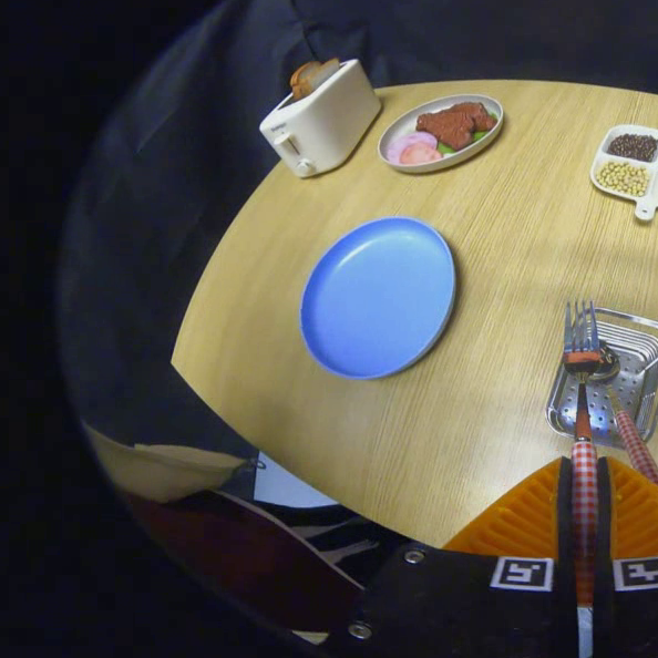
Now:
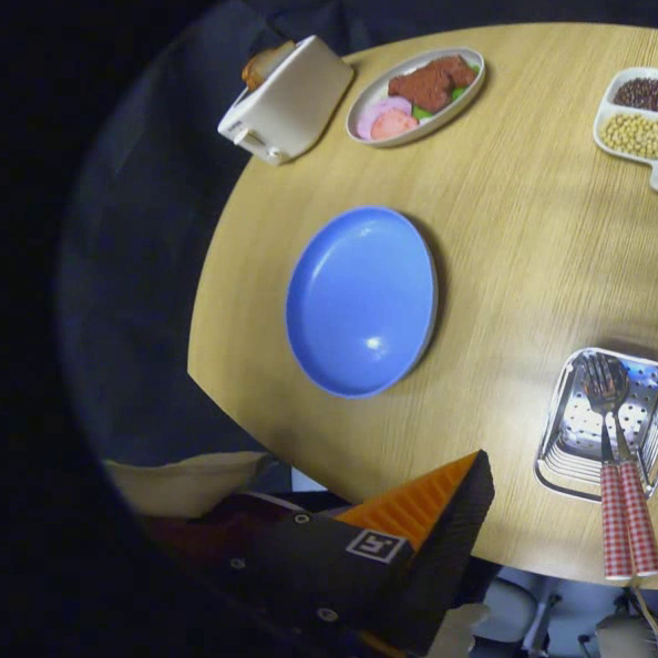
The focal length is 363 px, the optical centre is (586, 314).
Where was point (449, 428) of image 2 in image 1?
[450, 416]
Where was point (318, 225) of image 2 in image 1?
[341, 232]
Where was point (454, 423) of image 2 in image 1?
[455, 412]
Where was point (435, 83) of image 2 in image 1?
[461, 124]
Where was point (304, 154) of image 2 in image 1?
[330, 171]
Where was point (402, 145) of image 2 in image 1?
[427, 173]
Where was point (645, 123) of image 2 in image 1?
[631, 169]
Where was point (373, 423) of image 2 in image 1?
[373, 409]
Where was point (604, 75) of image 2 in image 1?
[599, 131]
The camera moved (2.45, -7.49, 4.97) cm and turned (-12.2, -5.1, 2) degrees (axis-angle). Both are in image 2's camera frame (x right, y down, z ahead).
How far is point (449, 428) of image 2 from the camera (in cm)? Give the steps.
In image 1: (450, 416)
Lens distortion: too large to triangulate
Depth ≈ 29.5 cm
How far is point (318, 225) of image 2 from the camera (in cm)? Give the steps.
In image 1: (341, 232)
Lens distortion: too large to triangulate
Depth ≈ 33.6 cm
